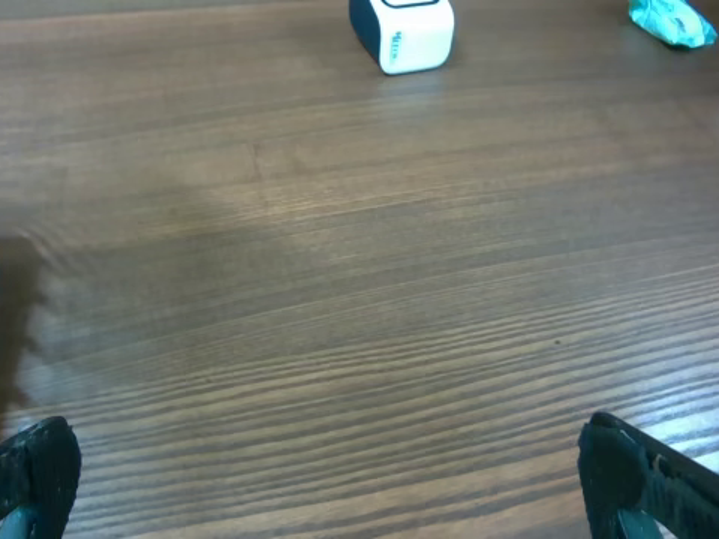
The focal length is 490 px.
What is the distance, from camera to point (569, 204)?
44.2 cm

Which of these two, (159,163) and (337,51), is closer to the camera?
(159,163)

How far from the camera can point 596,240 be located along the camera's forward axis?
1.371 ft

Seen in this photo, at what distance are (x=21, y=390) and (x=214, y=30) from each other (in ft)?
1.491

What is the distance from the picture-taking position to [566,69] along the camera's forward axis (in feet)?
1.923

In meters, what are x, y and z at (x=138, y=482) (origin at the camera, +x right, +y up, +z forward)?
(-0.123, -0.119, 0.262)

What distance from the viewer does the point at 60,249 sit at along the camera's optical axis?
13.82 inches

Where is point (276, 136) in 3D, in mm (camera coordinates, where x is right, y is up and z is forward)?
(-79, 125, 456)

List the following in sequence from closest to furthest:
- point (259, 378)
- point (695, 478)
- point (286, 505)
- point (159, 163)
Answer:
1. point (695, 478)
2. point (286, 505)
3. point (259, 378)
4. point (159, 163)

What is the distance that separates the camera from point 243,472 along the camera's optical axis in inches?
10.75

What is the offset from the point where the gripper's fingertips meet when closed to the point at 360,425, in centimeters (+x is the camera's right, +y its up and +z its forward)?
(0.7, -6.2, 20.3)

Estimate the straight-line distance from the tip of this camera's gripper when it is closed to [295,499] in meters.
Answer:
0.199

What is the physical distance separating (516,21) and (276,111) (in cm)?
37.5

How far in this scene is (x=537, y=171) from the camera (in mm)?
465

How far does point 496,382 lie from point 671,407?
0.117 meters

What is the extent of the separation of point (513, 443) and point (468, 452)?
0.097 feet

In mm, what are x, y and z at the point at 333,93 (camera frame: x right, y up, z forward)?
(-28, 184, 509)

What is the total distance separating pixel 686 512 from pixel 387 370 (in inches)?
10.08

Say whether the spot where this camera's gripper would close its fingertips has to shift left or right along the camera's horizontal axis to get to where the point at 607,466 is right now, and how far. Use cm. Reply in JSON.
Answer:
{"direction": "right", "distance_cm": 5.0}

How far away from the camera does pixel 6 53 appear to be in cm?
49.5

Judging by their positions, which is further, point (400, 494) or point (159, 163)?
point (159, 163)

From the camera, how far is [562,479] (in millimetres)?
292

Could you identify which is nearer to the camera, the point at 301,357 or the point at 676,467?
the point at 676,467

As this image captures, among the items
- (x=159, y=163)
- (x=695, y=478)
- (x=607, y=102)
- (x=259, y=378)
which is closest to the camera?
(x=695, y=478)

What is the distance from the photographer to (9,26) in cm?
52.7

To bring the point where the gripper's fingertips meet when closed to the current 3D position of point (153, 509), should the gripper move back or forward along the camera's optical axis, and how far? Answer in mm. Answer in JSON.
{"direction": "forward", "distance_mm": 161}

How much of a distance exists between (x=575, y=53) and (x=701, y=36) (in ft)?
0.574
